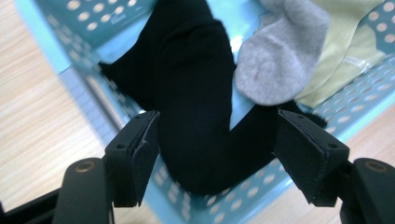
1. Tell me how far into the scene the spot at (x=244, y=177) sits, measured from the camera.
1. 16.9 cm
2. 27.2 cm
1
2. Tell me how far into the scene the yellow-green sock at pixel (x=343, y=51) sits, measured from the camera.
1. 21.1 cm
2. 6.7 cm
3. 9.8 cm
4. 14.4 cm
1
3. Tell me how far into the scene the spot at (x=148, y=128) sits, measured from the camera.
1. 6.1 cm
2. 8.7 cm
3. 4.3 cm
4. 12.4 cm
2
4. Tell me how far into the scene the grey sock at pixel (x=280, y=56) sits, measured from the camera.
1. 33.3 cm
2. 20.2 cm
2
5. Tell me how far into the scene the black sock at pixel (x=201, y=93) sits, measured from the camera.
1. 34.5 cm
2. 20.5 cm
2
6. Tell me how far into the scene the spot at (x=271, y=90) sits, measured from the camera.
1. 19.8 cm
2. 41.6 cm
1
